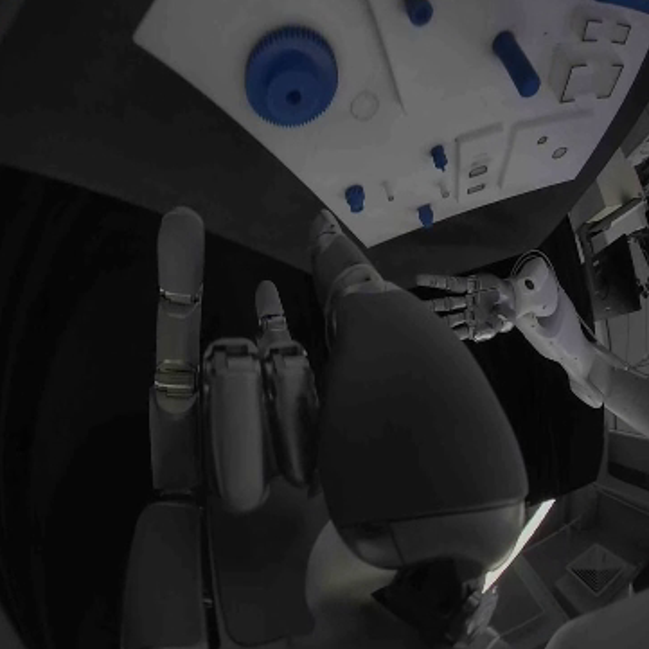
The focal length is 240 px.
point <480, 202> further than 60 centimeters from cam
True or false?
false

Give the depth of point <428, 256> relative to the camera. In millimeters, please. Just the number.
503

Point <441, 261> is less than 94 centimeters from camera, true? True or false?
true

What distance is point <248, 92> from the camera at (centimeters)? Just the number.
12.5

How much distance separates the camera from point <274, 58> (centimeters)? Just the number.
10.8

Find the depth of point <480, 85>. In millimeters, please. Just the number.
125

